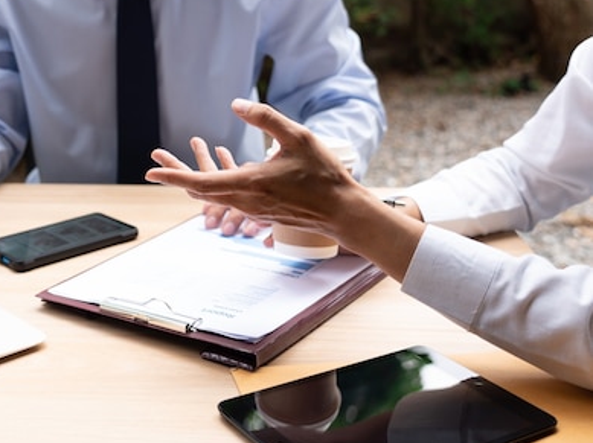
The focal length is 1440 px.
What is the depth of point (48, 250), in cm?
139.6
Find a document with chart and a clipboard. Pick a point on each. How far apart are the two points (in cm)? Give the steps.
Document with chart: at (217, 286), depth: about 127.5 cm
Clipboard: at (194, 325), depth: about 119.4 cm
Difference in the image plane: about 3.6 cm
Depth difference = 127.5 - 119.4 = 8.1 cm
Total distance = sqrt(difference in the image plane^2 + depth difference^2) = sqrt(3.6^2 + 8.1^2) = 8.9 cm
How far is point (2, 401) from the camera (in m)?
1.12
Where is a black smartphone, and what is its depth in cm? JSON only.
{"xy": [58, 241], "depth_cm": 142.2}
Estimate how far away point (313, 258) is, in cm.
132.6
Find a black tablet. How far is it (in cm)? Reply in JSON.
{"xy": [383, 423], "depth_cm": 106.6}
